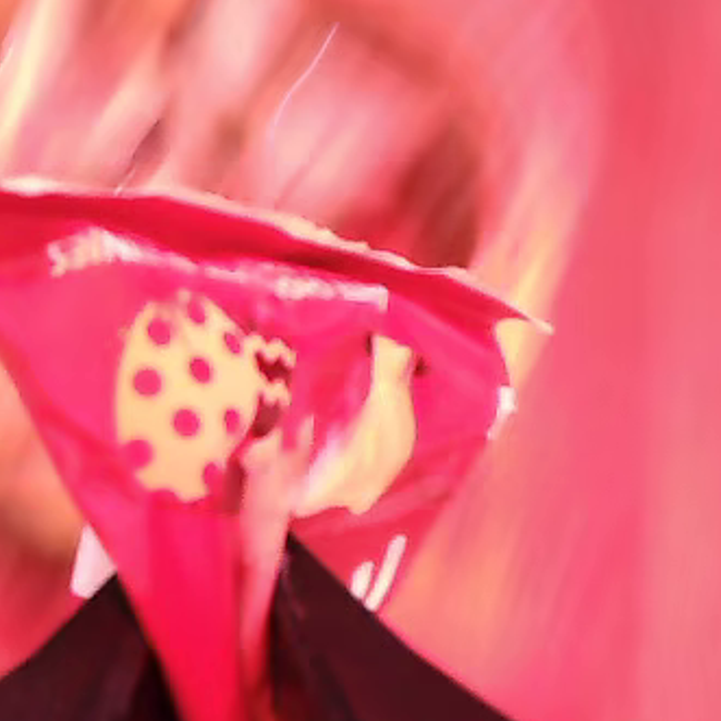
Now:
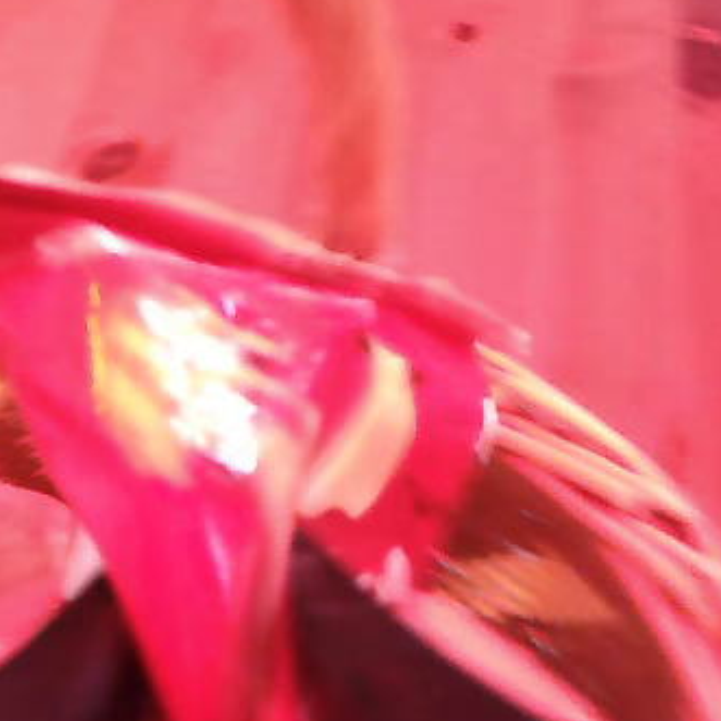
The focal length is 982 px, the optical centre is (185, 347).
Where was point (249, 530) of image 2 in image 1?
moved
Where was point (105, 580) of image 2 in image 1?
on the gripper
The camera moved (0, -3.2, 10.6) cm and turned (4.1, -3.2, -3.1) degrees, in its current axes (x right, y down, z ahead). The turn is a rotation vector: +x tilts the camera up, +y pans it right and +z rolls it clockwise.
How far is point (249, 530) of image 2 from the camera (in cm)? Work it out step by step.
Same point in image 1: it moved, so can't triangulate
Depth ≈ 9.7 cm
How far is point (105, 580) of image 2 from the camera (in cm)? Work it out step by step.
Same point in image 1: it moves with the camera, so can't triangulate
Depth ≈ 11.2 cm
